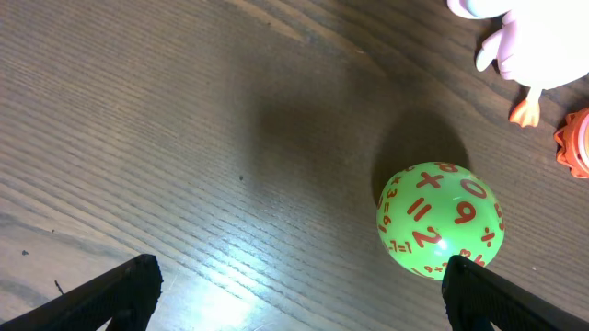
[request] the move, not forward, that aims the claw at the duck at pixel (538, 46)?
[reply] Shift it 6 in right and 2 in up.
[request] the move, not forward, that aims the claw at the orange toy at pixel (571, 137)?
[reply] Shift it 7 in right and 0 in up.
[request] The green numbered ball at pixel (440, 222), left of the hand or right of it?
[reply] It's right for the green numbered ball at pixel (440, 222).
[request] Looking down the gripper's axis, how far ahead of the tips is the orange toy at pixel (571, 137)?
[reply] The orange toy at pixel (571, 137): 4 in.
